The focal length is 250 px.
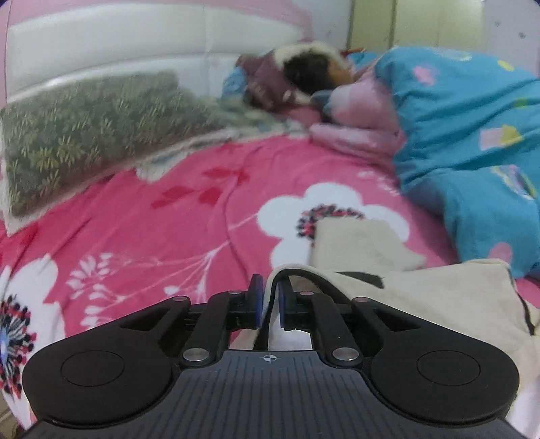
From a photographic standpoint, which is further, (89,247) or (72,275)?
(89,247)

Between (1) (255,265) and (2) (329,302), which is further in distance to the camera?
(1) (255,265)

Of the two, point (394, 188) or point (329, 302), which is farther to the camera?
point (394, 188)

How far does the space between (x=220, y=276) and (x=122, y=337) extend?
0.813ft

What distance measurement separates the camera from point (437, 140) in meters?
0.462

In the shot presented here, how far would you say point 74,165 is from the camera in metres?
0.333

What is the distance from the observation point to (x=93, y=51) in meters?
0.433

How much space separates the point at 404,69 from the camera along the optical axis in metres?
0.503

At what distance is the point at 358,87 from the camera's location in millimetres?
602

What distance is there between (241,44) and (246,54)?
5.2 cm

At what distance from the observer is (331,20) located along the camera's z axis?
1367 millimetres

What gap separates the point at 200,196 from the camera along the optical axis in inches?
18.42

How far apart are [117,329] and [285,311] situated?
0.224 feet

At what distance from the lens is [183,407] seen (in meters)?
0.044

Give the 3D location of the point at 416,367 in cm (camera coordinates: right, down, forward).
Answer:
(4.1, 4.0, 5.4)

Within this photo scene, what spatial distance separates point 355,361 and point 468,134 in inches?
25.12

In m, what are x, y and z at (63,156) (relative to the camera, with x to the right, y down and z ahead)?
(-0.355, -0.114, 0.316)

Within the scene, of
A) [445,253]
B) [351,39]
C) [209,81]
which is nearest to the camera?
[445,253]

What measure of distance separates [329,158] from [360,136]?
105 millimetres

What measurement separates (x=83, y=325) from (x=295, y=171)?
532mm

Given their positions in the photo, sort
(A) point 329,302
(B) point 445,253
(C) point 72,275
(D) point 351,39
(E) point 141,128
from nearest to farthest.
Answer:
(A) point 329,302
(C) point 72,275
(B) point 445,253
(E) point 141,128
(D) point 351,39

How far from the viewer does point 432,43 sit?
1246 millimetres

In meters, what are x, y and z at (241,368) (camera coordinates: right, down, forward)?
(-0.008, 0.039, 0.060)
